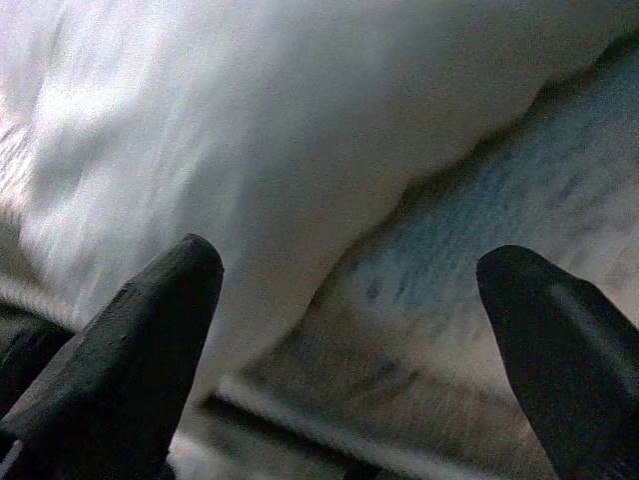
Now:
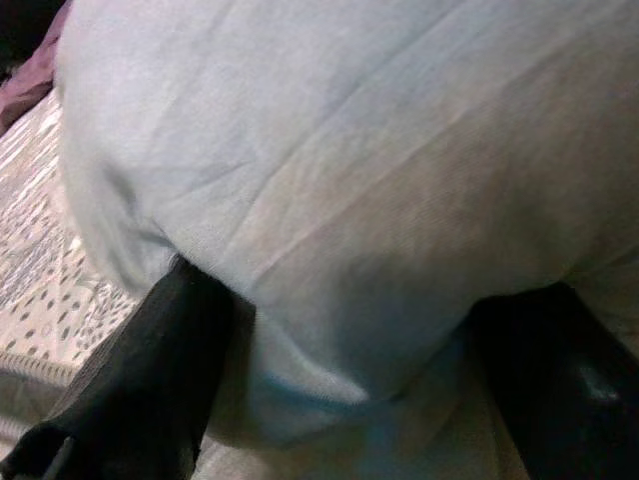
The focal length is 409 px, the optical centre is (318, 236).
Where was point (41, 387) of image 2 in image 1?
out of view
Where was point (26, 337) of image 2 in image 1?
out of view
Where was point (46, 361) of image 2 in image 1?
out of view
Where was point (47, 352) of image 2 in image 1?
out of view
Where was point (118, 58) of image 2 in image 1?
out of view
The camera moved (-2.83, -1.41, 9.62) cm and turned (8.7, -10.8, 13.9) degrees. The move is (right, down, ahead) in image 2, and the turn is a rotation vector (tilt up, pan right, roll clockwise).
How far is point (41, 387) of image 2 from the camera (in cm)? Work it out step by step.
Match in image 1: out of view, so can't triangulate
Estimated depth ≈ 23.8 cm
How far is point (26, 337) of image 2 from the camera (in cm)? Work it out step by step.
Match in image 1: out of view, so can't triangulate
Estimated depth ≈ 27.1 cm
